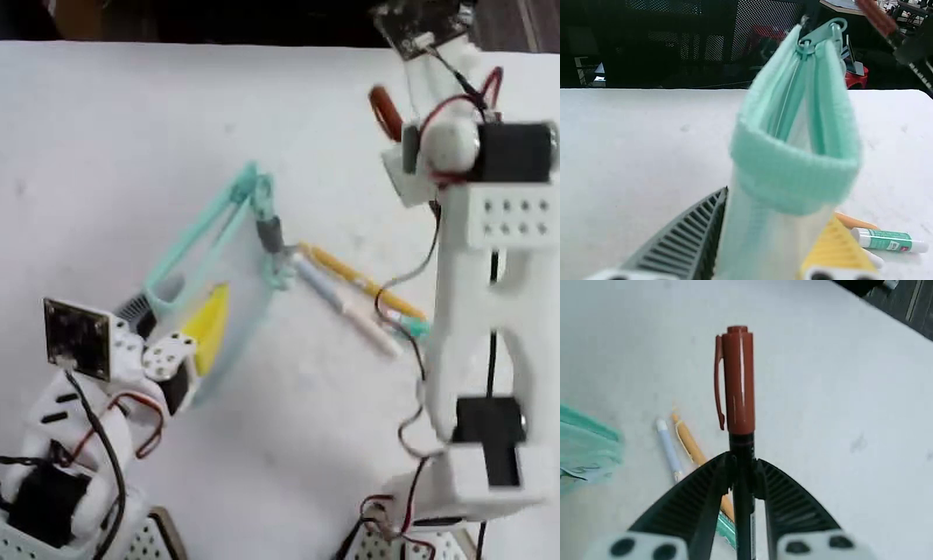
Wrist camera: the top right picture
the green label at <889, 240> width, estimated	2 centimeters
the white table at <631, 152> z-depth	36 centimeters
